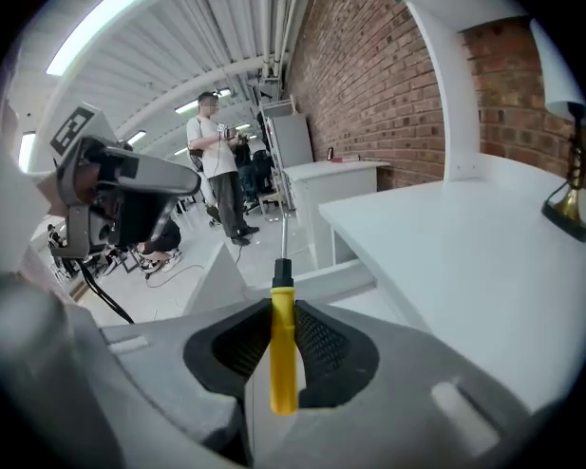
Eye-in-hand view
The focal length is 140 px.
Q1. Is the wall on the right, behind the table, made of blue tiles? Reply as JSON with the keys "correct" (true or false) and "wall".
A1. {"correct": false, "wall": "reddish-brown brick, not blue tiles"}

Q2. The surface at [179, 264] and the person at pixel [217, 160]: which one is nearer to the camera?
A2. The person at pixel [217, 160].

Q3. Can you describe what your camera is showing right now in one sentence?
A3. My gripper is holding a screwdriver near a white table in a bright room with a brick wall, with people in the background.

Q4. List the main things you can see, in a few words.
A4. Screwdriver, gripper, white table, lamp, brick wall, people

